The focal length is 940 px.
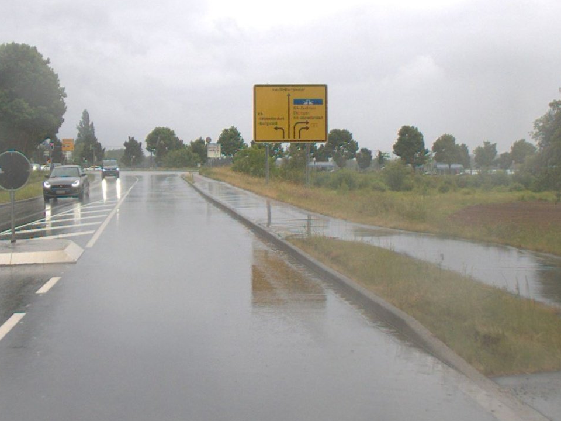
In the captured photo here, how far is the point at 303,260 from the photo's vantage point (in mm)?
15119

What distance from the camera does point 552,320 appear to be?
907 centimetres

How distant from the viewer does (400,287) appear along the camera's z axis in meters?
11.2

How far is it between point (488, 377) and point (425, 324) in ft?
5.86

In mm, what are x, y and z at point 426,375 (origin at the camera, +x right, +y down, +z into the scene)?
(1088, 1173, 7259)

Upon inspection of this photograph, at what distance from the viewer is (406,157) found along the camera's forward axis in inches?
1805

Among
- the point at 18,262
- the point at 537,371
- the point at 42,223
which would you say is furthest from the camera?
the point at 42,223

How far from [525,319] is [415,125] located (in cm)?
3805

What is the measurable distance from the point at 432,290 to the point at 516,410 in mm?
4087

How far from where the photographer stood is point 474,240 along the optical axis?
18.5 m

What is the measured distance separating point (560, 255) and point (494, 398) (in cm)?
930

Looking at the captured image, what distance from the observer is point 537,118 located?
3101cm

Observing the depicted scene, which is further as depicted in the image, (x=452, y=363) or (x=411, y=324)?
(x=411, y=324)

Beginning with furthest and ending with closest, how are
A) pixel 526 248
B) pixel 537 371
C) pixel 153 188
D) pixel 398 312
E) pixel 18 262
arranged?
pixel 153 188 → pixel 526 248 → pixel 18 262 → pixel 398 312 → pixel 537 371

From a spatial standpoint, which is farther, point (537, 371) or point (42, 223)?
point (42, 223)

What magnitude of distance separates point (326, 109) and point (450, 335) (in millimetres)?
38218

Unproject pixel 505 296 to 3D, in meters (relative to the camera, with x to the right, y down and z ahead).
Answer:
(2.36, 0.85, 10.24)

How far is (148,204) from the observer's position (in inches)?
1797

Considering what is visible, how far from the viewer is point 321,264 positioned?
45.9 feet

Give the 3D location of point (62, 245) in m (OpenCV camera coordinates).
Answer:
(-3.75, 0.58, 16.03)

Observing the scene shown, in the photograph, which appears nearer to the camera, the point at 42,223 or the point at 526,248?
the point at 526,248

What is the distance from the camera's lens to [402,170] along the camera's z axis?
1811 inches

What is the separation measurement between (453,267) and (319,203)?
1824cm
